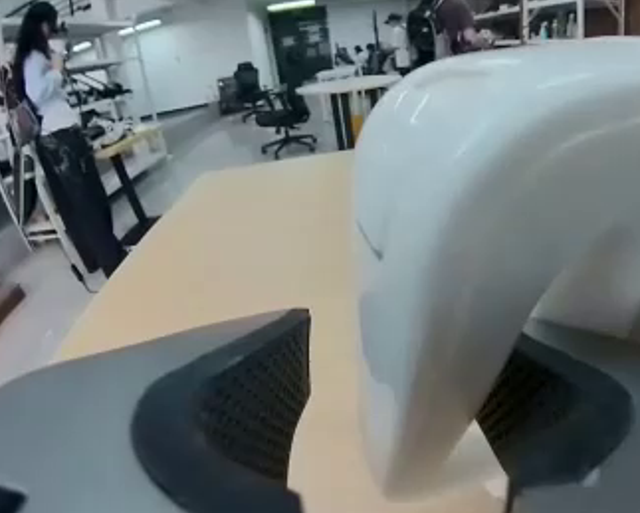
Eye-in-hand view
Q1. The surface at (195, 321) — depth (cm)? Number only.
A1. 38.4

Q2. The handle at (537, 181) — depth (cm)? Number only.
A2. 4.0

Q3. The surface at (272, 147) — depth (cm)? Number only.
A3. 341.1

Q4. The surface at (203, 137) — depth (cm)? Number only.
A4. 457.9

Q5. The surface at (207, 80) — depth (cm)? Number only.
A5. 510.7

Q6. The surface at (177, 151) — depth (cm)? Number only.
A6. 424.3

